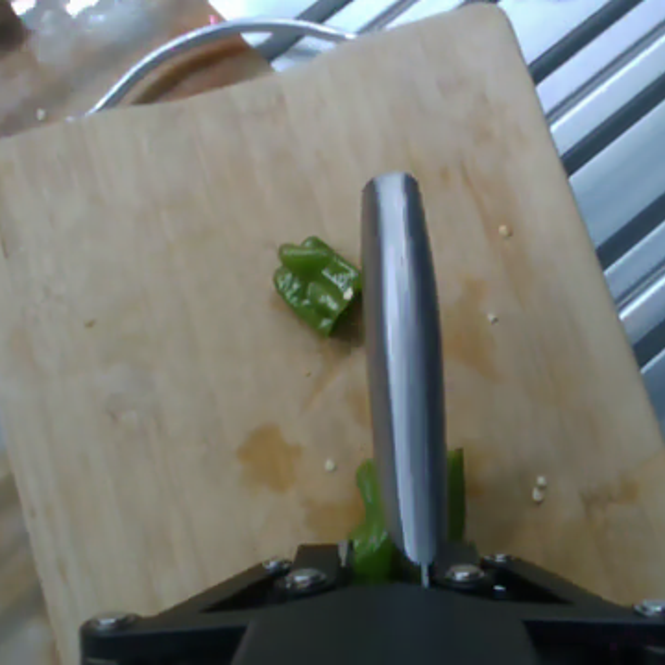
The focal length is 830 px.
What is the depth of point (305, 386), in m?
0.32
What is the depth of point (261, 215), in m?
0.33
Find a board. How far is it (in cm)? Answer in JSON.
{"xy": [183, 405], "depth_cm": 31.5}
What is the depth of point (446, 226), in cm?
32.9
